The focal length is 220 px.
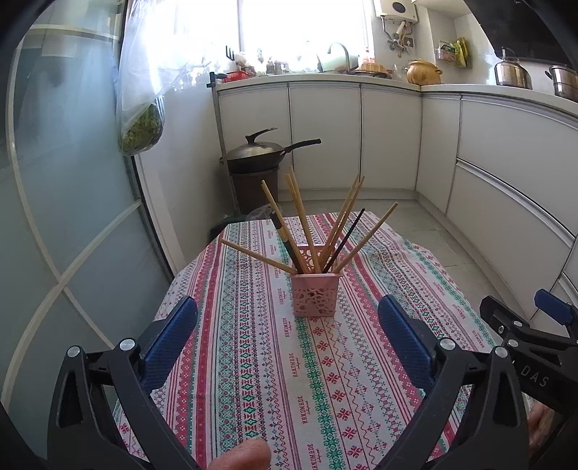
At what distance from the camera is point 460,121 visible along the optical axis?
698 millimetres

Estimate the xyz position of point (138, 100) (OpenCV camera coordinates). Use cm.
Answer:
(-22.9, -20.7, 23.3)

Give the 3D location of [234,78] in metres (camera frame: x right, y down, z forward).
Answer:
(-0.318, -0.931, 1.046)

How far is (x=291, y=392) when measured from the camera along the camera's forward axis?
24.3 cm

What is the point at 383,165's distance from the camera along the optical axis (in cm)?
122.5

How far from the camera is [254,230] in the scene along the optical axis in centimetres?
60.1

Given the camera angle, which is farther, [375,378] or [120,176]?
[120,176]

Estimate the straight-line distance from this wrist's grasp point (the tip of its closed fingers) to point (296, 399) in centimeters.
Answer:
20.4

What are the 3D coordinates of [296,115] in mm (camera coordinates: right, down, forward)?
(43, -667, 1098)

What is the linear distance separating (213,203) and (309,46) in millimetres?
1451

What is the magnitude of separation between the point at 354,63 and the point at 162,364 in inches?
73.29

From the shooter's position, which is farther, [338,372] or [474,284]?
[474,284]

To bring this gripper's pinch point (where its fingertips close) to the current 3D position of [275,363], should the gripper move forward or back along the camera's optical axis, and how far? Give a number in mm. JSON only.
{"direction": "forward", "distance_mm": 154}

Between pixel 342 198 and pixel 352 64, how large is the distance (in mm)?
1046

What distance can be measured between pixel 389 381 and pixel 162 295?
50.1cm

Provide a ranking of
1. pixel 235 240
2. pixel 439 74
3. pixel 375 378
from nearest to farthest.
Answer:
pixel 375 378 < pixel 235 240 < pixel 439 74

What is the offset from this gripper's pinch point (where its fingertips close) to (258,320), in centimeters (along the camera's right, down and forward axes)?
(-5.1, 10.7, 22.2)

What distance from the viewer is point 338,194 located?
1352 millimetres

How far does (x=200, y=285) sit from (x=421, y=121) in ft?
4.65

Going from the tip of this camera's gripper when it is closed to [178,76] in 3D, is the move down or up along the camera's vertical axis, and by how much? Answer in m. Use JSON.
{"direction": "up", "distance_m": 0.285}

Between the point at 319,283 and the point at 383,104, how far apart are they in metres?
1.20

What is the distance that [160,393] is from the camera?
0.740 feet

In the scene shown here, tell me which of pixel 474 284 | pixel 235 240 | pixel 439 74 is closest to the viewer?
pixel 235 240

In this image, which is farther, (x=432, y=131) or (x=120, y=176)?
(x=432, y=131)

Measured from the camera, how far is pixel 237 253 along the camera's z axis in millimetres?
521

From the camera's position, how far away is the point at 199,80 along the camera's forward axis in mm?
792

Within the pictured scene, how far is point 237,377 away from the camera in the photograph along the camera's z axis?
0.26 meters
